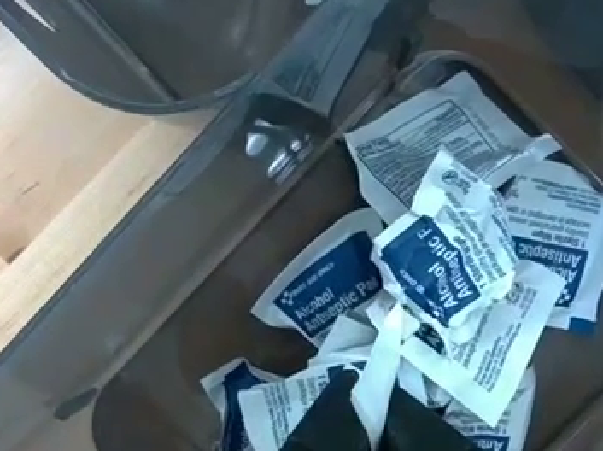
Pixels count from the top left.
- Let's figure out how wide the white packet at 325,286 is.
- 2.6 cm
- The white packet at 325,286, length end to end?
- 4.2 cm
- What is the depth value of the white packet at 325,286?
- 17.1 cm
